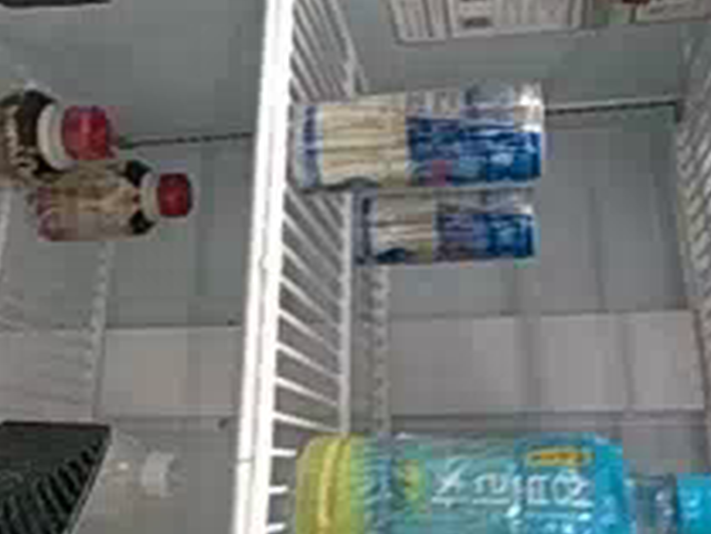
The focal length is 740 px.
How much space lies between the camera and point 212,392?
2.299ft

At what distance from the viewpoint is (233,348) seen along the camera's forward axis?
2.326ft

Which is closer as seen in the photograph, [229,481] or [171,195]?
[171,195]

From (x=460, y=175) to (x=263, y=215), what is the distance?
106 millimetres

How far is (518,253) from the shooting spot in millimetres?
525

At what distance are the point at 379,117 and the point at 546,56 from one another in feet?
0.89

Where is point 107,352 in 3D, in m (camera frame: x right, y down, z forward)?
(-0.240, 0.081, 0.729)

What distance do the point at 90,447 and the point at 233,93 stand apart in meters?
0.54

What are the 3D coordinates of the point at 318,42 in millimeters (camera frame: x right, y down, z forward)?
(-25, -150, 484)

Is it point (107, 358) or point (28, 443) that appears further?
point (107, 358)

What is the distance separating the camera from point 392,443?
1.273 ft

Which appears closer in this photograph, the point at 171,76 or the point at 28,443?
the point at 28,443

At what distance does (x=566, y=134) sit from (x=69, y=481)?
63.4 cm

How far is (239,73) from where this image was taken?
633 mm

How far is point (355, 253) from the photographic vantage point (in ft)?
1.79

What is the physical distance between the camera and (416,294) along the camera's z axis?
69.8cm

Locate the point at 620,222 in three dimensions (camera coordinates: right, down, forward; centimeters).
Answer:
(24.7, -4.2, 67.9)

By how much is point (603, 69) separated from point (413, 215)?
0.759 feet

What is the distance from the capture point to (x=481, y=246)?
0.52 metres

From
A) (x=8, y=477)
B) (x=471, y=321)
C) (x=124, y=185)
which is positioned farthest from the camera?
(x=471, y=321)

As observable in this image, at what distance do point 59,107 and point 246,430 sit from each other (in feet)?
0.90

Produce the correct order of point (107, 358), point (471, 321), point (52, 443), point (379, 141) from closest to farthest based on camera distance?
point (52, 443)
point (379, 141)
point (471, 321)
point (107, 358)

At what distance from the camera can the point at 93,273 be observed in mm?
749
